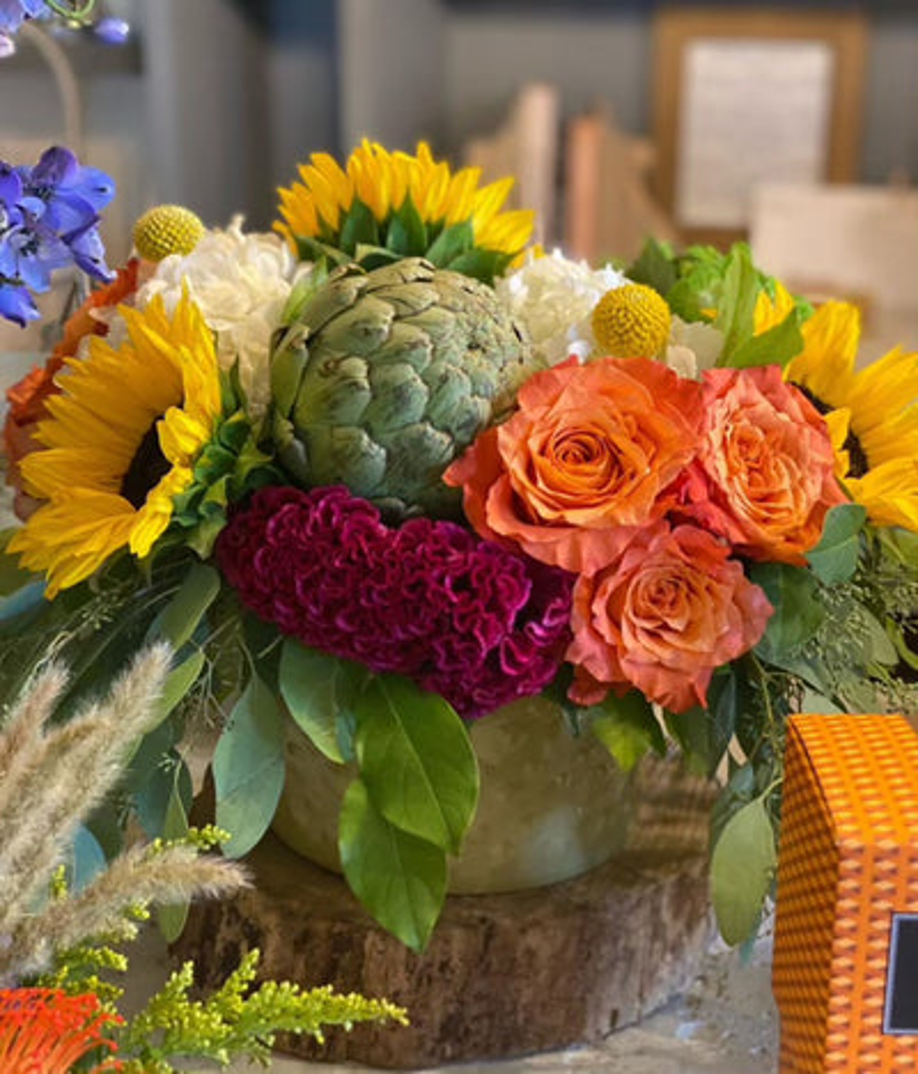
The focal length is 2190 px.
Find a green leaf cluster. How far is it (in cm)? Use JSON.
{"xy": [389, 781], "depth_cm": 81.5}
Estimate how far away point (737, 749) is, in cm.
87.0
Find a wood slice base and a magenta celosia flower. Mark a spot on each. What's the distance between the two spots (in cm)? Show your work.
Wood slice base: at (471, 958), depth ≈ 87.6 cm
Magenta celosia flower: at (402, 593), depth ≈ 80.4 cm
Gap in the image plane ≈ 15.0 cm
Depth gap = 87.6 − 80.4 = 7.2 cm
Total distance = √(gap in the image plane² + depth gap²) = √(15.0² + 7.2²) = 16.6 cm
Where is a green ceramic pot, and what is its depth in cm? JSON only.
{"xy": [517, 804], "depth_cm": 89.0}
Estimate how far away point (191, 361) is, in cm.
81.8
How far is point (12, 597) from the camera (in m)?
0.896
